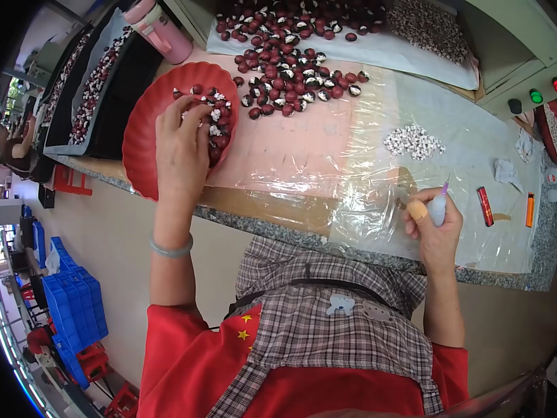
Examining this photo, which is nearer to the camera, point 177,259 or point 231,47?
point 177,259

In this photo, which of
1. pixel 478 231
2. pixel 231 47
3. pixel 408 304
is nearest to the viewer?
pixel 478 231

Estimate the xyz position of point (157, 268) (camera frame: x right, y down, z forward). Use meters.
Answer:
(-0.175, 0.083, 0.263)

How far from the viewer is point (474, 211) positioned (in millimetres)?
264

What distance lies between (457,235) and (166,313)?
0.402 meters

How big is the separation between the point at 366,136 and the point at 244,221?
9.21 inches

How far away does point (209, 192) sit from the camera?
34.9 centimetres

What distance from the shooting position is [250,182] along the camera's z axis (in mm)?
328

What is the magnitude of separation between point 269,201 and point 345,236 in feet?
0.411

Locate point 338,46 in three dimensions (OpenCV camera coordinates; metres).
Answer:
(0.097, -0.288, 0.287)

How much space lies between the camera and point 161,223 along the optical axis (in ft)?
0.802

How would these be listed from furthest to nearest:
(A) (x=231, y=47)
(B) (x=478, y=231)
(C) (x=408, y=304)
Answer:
(C) (x=408, y=304)
(A) (x=231, y=47)
(B) (x=478, y=231)

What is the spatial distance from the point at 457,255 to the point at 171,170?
459 millimetres

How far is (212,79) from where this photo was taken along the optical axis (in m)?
0.324

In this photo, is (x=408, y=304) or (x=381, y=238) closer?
(x=381, y=238)

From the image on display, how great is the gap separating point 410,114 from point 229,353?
1.392ft

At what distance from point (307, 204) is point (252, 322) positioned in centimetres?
18.2

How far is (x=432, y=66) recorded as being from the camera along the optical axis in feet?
0.832

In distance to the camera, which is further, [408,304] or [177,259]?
[408,304]

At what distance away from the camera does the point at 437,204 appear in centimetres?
19.6

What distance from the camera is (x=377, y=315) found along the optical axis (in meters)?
0.224

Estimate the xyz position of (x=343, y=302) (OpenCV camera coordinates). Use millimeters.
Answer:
(79, 118, 243)

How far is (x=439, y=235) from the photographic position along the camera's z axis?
0.662 ft
